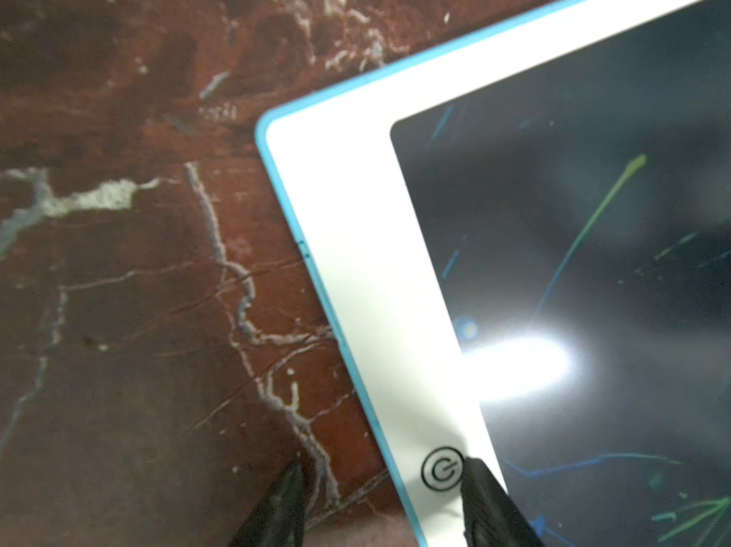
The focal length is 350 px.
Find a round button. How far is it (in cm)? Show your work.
Pixel: (441, 469)
Edges: (438, 492), (444, 446)
Apparent size = sqrt((444 - 438)^2 + (492 - 446)^2) = 46 px
Real size: about 1.3 cm
Depth = focal length * real size / apparent size = 350 * 1.3 / 46 = 9.9 cm
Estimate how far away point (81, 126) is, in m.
0.078
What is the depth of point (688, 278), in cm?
10.2
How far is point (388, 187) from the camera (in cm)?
8.7
